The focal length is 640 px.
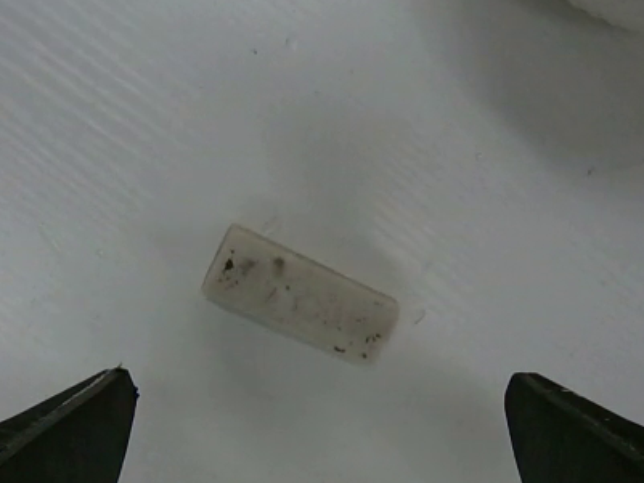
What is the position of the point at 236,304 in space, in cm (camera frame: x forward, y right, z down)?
(17.3, -2.3, 1.7)

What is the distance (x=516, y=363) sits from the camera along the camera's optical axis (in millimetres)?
202

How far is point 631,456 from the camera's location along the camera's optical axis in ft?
0.287

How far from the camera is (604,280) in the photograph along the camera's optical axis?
7.92 inches

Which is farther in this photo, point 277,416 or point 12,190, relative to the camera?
point 277,416

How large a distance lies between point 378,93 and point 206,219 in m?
0.059

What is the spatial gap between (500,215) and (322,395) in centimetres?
7.7

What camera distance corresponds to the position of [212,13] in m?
0.167

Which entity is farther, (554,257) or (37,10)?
(554,257)

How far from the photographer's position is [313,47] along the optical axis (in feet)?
0.568

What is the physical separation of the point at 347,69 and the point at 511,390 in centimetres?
9.4

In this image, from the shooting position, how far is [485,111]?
0.184 metres

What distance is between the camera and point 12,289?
0.564ft

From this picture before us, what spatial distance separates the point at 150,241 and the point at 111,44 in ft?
0.170

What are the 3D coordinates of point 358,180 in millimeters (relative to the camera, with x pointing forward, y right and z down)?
(182, 10, -17)

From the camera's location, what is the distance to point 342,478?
0.656 ft

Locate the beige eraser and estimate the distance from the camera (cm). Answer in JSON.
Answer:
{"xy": [301, 292], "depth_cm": 17.9}

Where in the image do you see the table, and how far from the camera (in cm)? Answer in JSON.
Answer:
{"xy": [48, 106], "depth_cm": 16.5}
